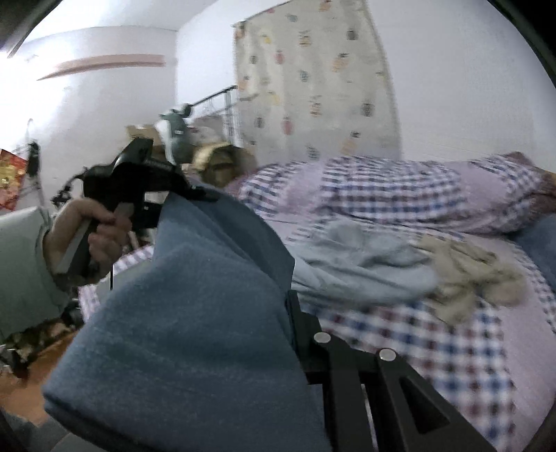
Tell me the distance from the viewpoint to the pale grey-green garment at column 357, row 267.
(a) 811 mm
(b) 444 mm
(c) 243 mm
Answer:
b
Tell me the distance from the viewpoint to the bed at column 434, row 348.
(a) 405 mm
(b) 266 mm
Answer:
b
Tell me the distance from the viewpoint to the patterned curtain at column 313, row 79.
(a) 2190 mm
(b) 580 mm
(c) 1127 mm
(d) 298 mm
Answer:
c
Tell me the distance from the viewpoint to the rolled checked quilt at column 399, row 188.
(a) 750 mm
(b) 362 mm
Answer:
a
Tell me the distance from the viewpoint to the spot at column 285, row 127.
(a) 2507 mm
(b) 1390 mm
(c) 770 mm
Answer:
b
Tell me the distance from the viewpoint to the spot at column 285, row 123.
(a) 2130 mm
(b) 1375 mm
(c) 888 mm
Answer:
b
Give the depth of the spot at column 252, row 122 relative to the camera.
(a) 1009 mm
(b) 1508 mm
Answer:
b
